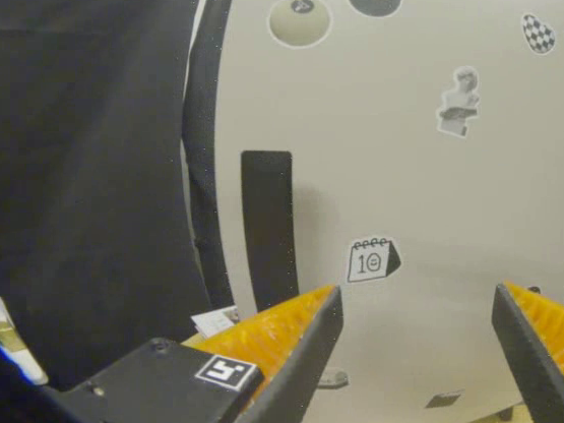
### In the actual world, the spot at pixel (209, 237) is how far from the spot at pixel (218, 293)?
26.9 cm

### In the actual world, the spot at pixel (198, 17) is how far from the spot at pixel (241, 350)?
128.5 cm

### In the actual world, the spot at pixel (216, 28) is how far from the spot at pixel (181, 152)?
51.7 cm

### What's the distance from my viewpoint to the spot at pixel (218, 293)?
127.6 cm

### Ranking the spot at pixel (241, 350) and the spot at pixel (216, 28) by distance from the camera, which comes out farther?
The spot at pixel (216, 28)

### depth from camera for the spot at pixel (181, 152)
117.0 cm

